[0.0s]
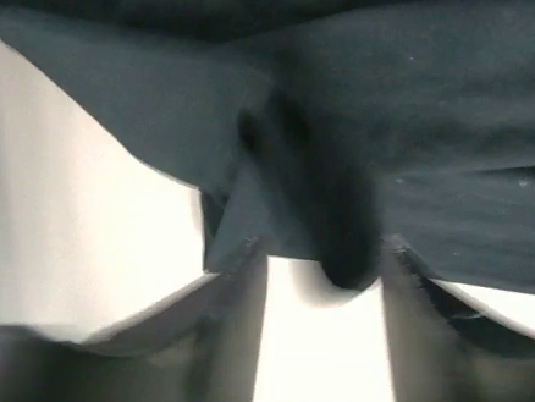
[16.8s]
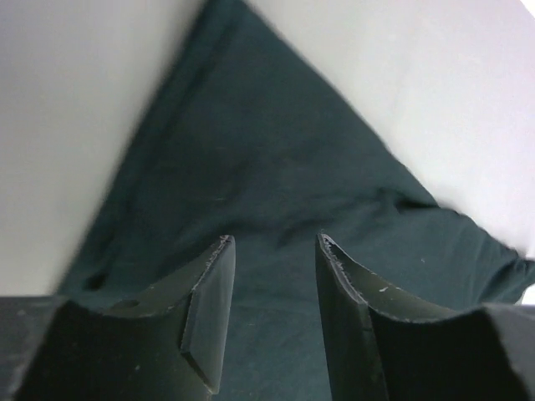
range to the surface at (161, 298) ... 8 cm.
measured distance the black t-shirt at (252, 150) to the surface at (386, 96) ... 12 cm.
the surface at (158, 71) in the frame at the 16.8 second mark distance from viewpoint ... 14 cm.
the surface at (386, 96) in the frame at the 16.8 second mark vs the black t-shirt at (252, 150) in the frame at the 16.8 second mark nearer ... The black t-shirt at (252, 150) in the frame at the 16.8 second mark.
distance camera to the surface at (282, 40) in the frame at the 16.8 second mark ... 17 cm.
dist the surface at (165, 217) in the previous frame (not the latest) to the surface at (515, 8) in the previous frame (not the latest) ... 19 cm.
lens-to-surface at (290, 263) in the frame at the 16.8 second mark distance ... 22 cm.
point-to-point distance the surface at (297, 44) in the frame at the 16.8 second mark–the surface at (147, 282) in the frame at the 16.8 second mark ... 15 cm.
